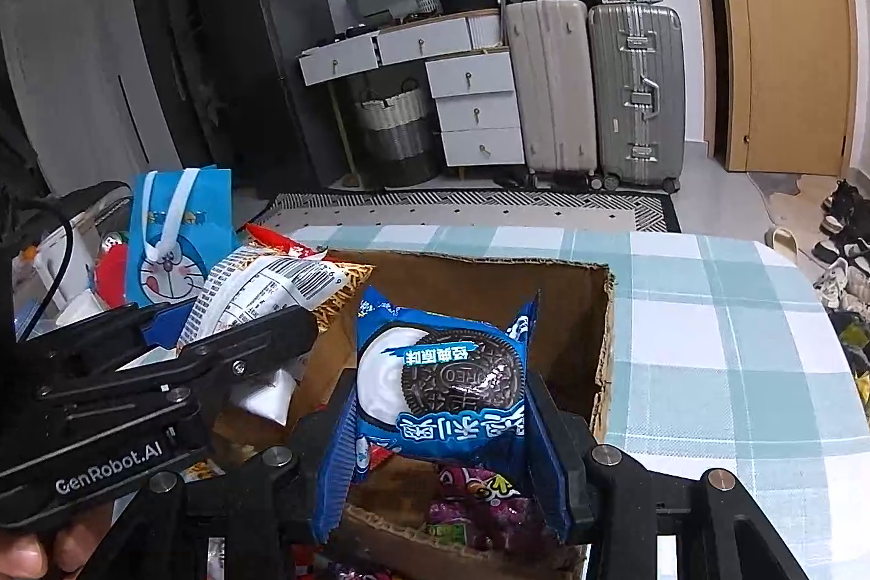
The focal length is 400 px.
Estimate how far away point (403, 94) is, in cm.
169.9
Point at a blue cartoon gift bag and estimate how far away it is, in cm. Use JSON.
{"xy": [180, 232], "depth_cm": 48.7}
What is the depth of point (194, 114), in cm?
239.3
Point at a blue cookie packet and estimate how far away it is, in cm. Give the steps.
Location: (441, 385)
Edge pixels: (356, 383), (526, 394)
Apparent size = √((526 − 356)² + (394 − 383)²) = 170 px
True size ≈ 4.5 cm
Depth = focal length × true size / apparent size = 400 × 4.5 / 170 = 10.6 cm
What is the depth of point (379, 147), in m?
1.858
